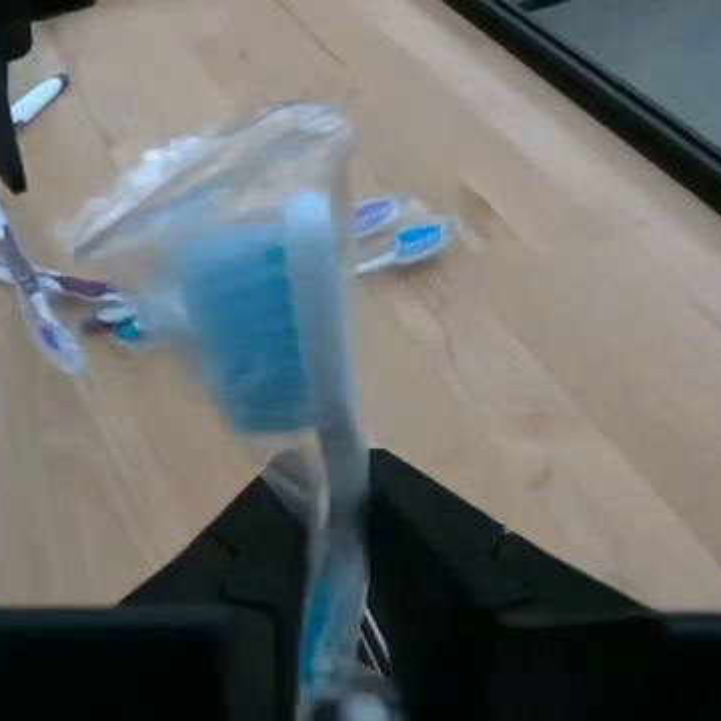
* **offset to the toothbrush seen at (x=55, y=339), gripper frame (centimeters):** left by 12.3; down by 5.1; forward by 22.3
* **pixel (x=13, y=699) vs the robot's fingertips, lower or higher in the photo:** lower
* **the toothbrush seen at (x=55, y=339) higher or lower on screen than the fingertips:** higher
